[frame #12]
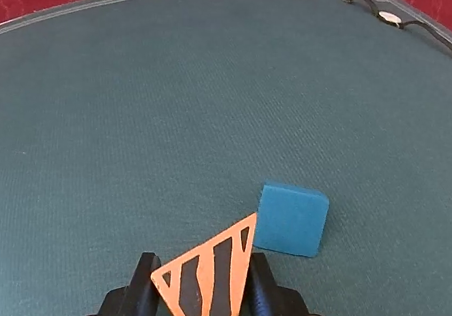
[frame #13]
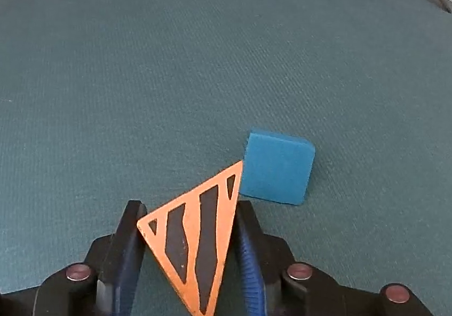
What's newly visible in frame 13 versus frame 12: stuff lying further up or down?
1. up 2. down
2. down
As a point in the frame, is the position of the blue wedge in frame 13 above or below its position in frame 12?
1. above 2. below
1. above
